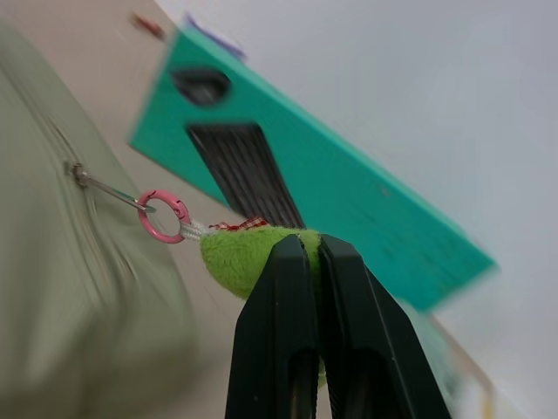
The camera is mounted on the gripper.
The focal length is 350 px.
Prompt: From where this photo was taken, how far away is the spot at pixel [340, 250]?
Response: 81 millimetres

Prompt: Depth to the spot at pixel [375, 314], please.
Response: 65 millimetres

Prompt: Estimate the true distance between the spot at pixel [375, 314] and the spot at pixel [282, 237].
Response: 36 millimetres

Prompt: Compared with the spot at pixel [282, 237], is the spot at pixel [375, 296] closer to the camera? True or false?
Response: True

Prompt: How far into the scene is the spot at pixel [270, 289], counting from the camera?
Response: 70 millimetres

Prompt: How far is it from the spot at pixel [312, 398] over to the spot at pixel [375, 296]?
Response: 23 millimetres

